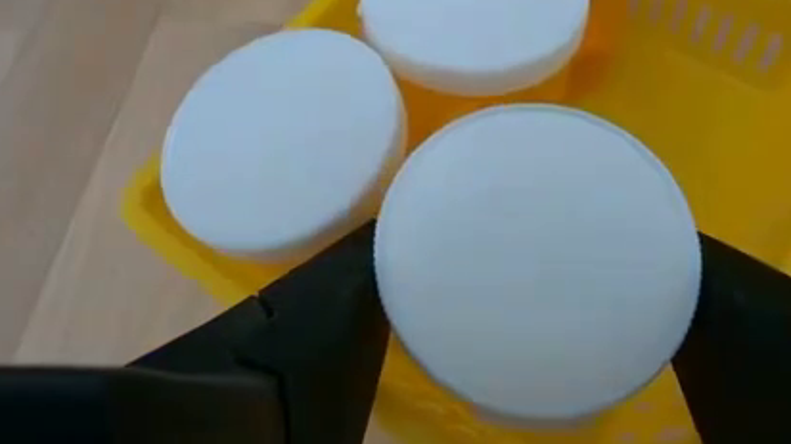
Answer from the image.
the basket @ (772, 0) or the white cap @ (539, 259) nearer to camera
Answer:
the white cap
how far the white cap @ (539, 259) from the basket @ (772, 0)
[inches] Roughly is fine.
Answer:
5 in
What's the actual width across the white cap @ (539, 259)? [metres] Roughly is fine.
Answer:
0.04 m
